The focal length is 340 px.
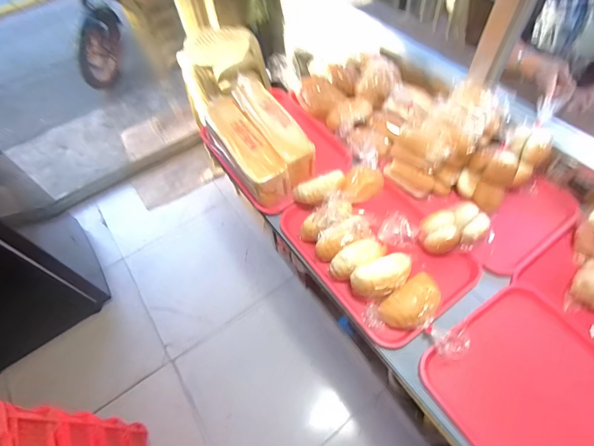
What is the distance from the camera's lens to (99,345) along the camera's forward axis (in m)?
1.431

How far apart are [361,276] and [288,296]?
0.861 meters

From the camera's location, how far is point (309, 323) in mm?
1454

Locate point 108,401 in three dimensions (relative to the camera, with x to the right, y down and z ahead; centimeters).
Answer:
(-73.5, 69.6, 130.9)

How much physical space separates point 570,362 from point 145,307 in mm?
1486

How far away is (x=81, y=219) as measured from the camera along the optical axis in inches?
69.99

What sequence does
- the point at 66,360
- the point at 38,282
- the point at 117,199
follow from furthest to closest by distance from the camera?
the point at 117,199, the point at 38,282, the point at 66,360

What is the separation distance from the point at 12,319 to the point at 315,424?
1.484 m

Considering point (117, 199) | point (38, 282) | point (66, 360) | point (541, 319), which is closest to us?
point (541, 319)

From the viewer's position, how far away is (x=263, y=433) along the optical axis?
1291 mm

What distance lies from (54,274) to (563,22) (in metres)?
1.972

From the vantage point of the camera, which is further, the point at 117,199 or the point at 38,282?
the point at 117,199

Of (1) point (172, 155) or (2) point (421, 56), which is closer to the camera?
(2) point (421, 56)

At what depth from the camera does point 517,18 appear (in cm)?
72.8

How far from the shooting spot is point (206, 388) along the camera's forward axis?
136.2 centimetres

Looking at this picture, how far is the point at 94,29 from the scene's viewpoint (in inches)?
88.20

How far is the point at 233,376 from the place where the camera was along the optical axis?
1386 millimetres

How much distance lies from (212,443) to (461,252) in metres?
1.143

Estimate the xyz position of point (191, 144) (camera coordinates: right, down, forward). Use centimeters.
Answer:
(-61.6, -45.6, 196.1)

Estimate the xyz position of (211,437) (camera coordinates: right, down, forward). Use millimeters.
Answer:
(-324, 812, 1277)

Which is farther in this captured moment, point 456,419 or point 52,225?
point 52,225

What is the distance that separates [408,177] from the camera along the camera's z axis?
0.836 meters

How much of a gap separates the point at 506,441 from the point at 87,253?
68.77 inches
